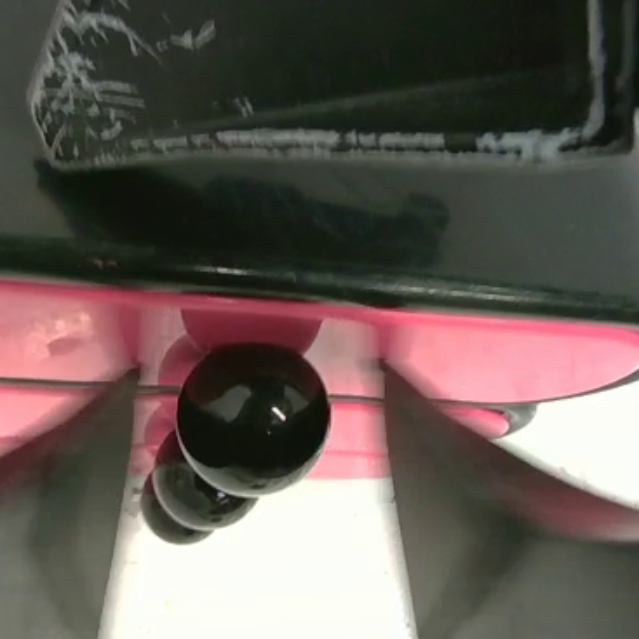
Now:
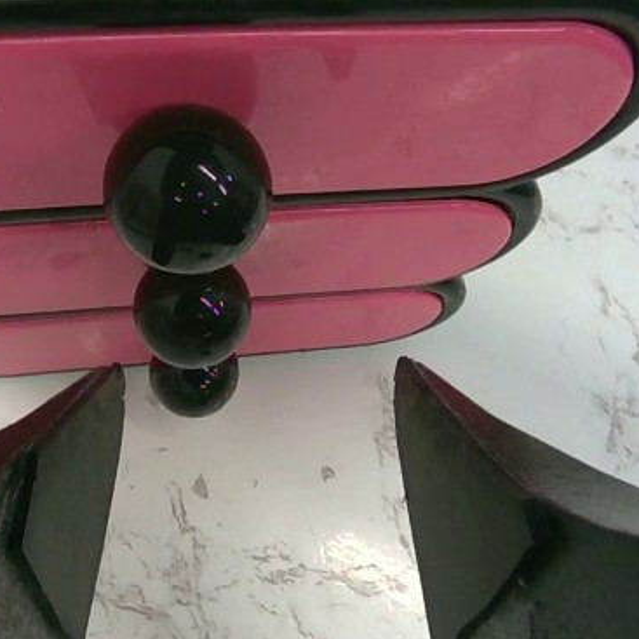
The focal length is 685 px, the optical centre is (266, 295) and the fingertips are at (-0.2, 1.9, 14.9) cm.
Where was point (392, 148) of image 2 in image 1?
[421, 377]
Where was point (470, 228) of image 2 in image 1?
[474, 423]
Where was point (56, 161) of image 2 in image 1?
[129, 359]
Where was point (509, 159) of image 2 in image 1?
[522, 393]
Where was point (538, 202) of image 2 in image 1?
[533, 415]
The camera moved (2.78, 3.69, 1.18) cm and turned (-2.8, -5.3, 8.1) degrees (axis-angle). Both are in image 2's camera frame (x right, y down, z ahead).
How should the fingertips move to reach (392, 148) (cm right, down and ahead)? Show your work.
Same point in image 1: (421, 377)
Lens distortion: small
With the camera's turn undone = (421, 377) rotated by (2.8, 5.3, -8.1) degrees = (496, 317)
Parallax in y = 317 - 148 = 169 px
Pixels from centre = 317 - 295 = 22 px
Depth = (focal length * move down - pixels from centre * move ahead) / parallax = (685 * 3.69 - 22 * 1.18) / 169 = (2527.65 - 25.96) / 169 = 2501.69 / 169 = 14.8 cm
Right of the camera = (x - centre x) * depth / focal length = (392 - 266) * 14.8 / 685 = 2.7 cm
Down from the camera = (y - centre y) * depth / focal length = (148 - 295) * 14.8 / 685 = -3.2 cm
From the fingertips = (right, down, depth) - fingertips = (2.7, -3.2, 14.8) - (-0.2, 1.9, 14.9) = (2.9, -5.1, -0.1) cm
Is that point where the fingertips would close? no
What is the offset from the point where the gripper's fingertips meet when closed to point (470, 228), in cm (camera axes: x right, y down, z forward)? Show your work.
Same point in image 1: (474, 423)
Lens distortion: small
With the camera's turn undone = (474, 423) rotated by (2.8, 5.3, -8.1) degrees = (558, 357)
Parallax in y = 357 - 228 = 129 px
Pixels from centre = 357 - 295 = 62 px
Depth = (focal length * move down - pixels from centre * move ahead) / parallax = (685 * 3.69 - 62 * 1.18) / 129 = (2527.65 - 73.16) / 129 = 2454.49 / 129 = 19.0 cm
Right of the camera = (x - centre x) * depth / focal length = (470 - 266) * 19.0 / 685 = 5.7 cm
Down from the camera = (y - centre y) * depth / focal length = (228 - 295) * 19.0 / 685 = -1.9 cm
From the fingertips = (right, down, depth) - fingertips = (5.7, -1.9, 19.0) - (-0.2, 1.9, 14.9) = (5.9, -3.8, 4.1) cm
Is that point where the fingertips would close? no
